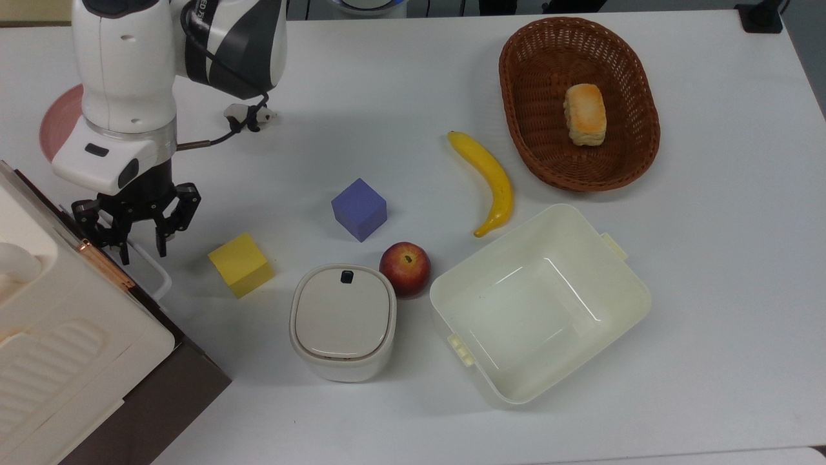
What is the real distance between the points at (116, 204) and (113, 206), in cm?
0.4
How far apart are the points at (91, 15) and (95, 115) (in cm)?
10.3
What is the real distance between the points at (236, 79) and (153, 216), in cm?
20.8
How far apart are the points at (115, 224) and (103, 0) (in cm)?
28.5
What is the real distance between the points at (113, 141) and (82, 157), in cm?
3.1
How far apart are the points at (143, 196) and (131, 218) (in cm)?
5.3
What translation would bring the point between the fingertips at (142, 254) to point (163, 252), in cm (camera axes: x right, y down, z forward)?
2.6, -0.2, 0.1
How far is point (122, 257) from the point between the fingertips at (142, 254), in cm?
3.2
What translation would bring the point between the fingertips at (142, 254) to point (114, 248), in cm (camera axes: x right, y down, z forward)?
-1.5, -0.9, -4.1
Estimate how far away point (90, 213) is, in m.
0.650
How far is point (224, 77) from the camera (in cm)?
59.5
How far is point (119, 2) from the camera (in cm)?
48.7
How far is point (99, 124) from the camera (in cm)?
55.3
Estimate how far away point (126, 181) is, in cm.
56.7
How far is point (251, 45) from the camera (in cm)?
57.8
